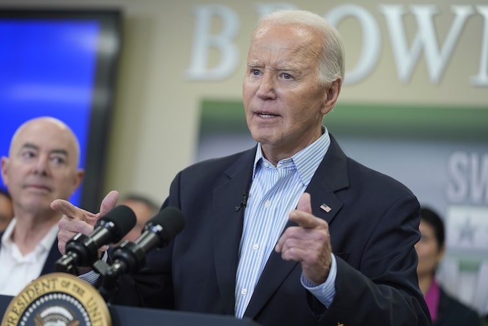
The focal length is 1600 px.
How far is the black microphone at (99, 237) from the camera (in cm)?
360.5
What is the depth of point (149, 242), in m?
3.541
